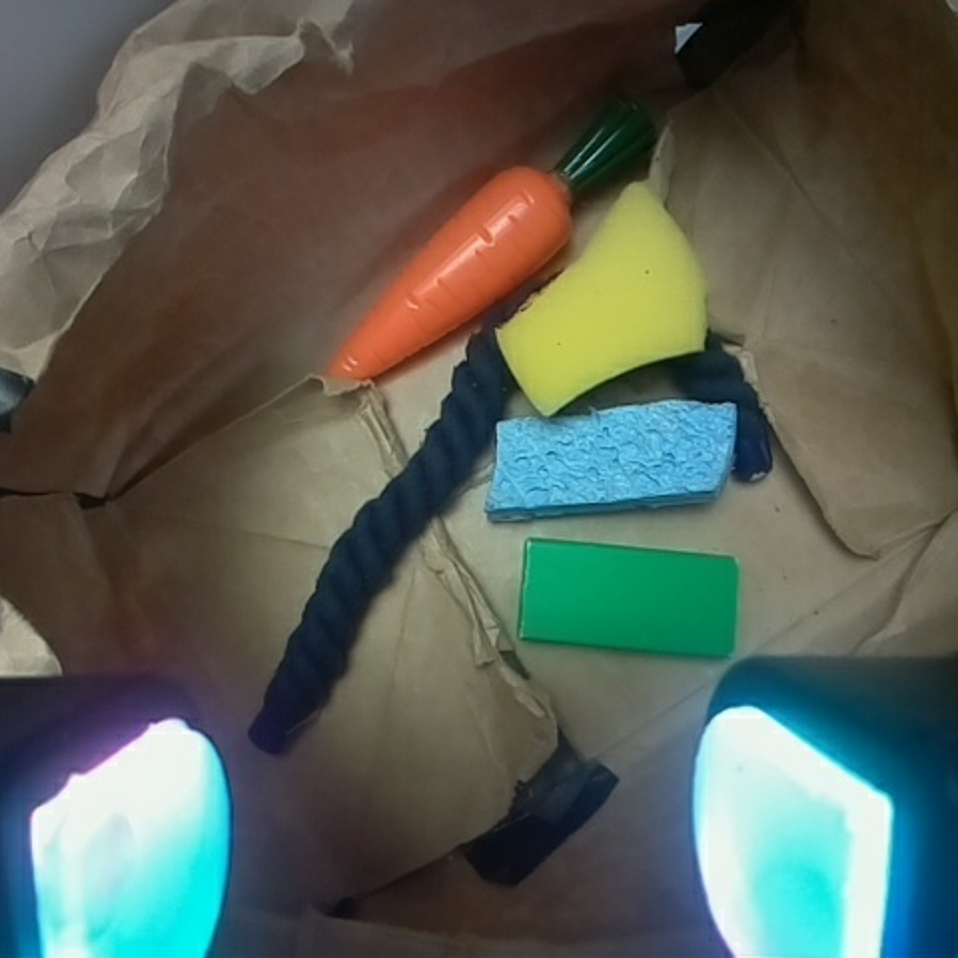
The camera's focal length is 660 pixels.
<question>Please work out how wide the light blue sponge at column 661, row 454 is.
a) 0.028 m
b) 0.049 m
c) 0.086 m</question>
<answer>a</answer>
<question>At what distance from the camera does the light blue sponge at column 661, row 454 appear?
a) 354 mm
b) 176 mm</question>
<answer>b</answer>
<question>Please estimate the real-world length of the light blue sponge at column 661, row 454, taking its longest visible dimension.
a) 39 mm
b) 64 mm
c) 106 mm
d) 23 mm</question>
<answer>b</answer>
